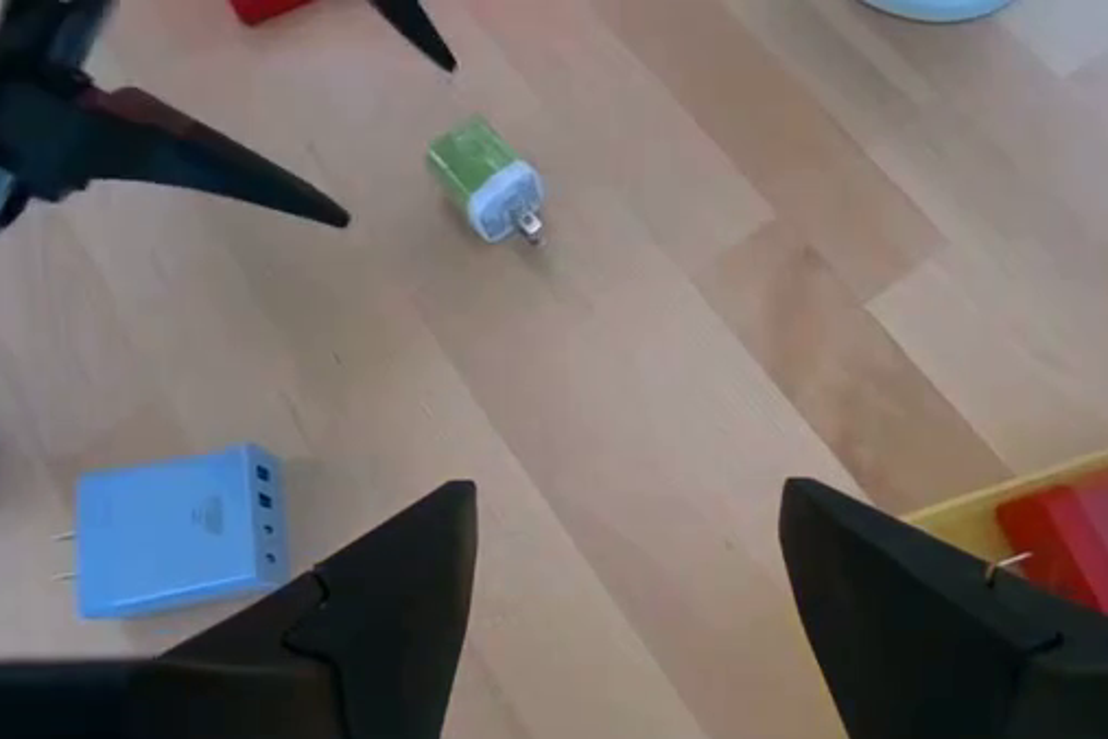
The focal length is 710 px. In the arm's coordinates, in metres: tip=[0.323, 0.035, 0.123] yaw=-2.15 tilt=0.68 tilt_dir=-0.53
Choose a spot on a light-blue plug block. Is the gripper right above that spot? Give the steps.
Light-blue plug block: at (184, 525)
Going straight down, the gripper lands at: (623, 579)
Gap right in the image ≈ -0.137 m
Gap up in the image ≈ 0.014 m
Image right, in the arm's axes = (cos(yaw), sin(yaw)) = (cos(-2.15), sin(-2.15)) = (-0.547, -0.837)
Image up, in the arm's axes = (-sin(yaw), cos(yaw)) = (0.837, -0.547)
Move = gap right * image right + gap up * image up = -0.137 * (-0.547, -0.837) + 0.014 * (0.837, -0.547) = (0.087, 0.107) m
Goal = tip + move = (0.323, 0.035) + (0.087, 0.107) = (0.410, 0.142) m
Length of the move = sqrt(0.087^2 + 0.107^2) = 0.138 m
Lined up (within 0.02 m)? 0.138 >= 0.02, so no
